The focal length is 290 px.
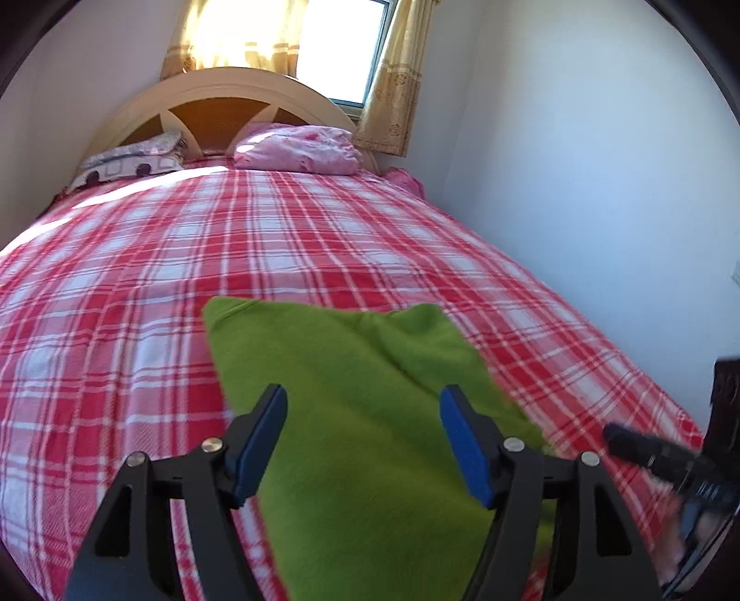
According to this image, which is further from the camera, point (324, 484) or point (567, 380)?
point (567, 380)

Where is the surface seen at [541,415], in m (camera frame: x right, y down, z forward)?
(0.193, 0.107, 0.242)

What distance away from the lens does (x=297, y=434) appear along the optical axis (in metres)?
0.14

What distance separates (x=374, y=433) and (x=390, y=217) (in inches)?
24.66

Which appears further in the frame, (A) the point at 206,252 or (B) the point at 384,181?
(B) the point at 384,181

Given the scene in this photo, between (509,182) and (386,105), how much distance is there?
86.8 centimetres

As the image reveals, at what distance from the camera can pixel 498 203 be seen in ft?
5.03

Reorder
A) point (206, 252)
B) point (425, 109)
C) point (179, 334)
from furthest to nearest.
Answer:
point (425, 109) → point (206, 252) → point (179, 334)

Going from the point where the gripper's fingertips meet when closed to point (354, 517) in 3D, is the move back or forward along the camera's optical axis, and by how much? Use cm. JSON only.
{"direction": "back", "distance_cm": 2.4}

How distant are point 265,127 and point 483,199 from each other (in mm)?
1400

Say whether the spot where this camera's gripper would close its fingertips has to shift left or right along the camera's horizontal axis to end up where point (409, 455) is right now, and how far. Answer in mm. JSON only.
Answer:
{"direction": "right", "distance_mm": 27}

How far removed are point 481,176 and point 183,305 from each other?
74.98 inches

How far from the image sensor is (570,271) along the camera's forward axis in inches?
45.53

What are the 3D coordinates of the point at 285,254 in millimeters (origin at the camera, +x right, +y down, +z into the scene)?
(-117, -95, 421)

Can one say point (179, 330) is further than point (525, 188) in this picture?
No

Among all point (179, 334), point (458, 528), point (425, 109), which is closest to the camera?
point (458, 528)

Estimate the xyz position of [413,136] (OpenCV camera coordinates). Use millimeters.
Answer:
(351, -1194, 1587)

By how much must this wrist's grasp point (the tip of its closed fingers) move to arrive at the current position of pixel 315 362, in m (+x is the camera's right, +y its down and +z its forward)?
(-0.031, -0.002, 0.062)

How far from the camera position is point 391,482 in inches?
4.90

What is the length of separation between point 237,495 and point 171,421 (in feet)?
0.55

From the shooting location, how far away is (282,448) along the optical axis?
136mm

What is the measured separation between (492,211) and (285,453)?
1858 mm

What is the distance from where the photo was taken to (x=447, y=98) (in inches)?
57.93

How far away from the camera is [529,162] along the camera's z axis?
4.083 ft

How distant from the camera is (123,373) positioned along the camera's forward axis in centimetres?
19.0

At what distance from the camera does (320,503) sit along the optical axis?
0.11 m

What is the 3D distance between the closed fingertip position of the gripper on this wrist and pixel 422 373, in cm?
9.0
